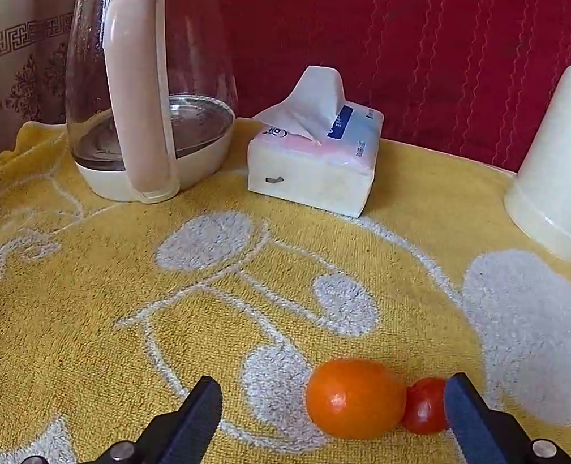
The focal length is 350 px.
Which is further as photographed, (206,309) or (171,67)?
(171,67)

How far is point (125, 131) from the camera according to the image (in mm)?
176

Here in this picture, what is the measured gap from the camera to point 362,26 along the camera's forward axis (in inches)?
22.43

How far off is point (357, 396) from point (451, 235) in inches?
7.18

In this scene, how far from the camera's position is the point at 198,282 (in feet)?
0.635

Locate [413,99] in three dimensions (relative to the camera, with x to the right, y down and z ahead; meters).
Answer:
(0.236, -0.265, 0.610)

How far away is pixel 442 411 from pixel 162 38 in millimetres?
231

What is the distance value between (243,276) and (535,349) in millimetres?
190

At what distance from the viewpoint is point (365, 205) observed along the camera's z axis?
9.98 inches

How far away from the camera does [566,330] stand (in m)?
0.181

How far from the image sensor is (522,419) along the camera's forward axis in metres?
0.135

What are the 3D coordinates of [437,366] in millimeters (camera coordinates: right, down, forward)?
(80, 70, 161)

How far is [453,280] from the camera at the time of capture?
0.214 m

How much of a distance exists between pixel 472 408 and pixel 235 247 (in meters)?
0.173

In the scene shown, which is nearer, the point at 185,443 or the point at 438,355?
the point at 185,443

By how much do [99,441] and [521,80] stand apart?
81.9 cm

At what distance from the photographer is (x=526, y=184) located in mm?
280

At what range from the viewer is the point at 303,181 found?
0.254 m

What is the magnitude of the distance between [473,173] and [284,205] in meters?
0.223

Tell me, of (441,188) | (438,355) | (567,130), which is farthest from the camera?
(441,188)

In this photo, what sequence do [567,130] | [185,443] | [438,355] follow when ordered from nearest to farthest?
[185,443] < [438,355] < [567,130]

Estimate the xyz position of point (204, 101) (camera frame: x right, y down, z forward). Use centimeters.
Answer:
(-6.7, -10.6, 26.3)

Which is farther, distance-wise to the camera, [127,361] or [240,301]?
[240,301]
